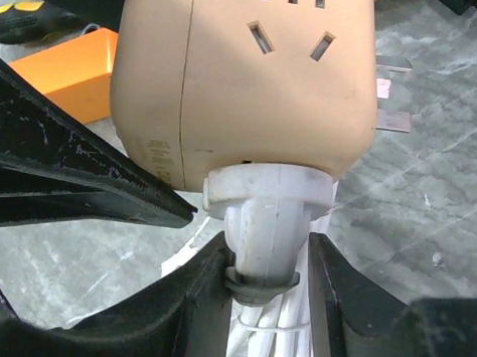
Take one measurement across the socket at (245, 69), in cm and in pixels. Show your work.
Actual span ≈ 5.7 cm
Endpoints: (115, 69), (375, 69)
Span in the image = 375 − 115 = 260 px
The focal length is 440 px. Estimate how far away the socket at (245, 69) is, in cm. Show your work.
Depth = focal length × actual span / span in the image = 440 × 5.7 / 260 = 9.6 cm
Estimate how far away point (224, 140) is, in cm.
9.8
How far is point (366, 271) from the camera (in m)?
0.229
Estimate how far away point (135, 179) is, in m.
0.110
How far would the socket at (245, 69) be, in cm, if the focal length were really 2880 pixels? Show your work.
Depth = focal length × actual span / span in the image = 2880 × 5.7 / 260 = 63.1 cm
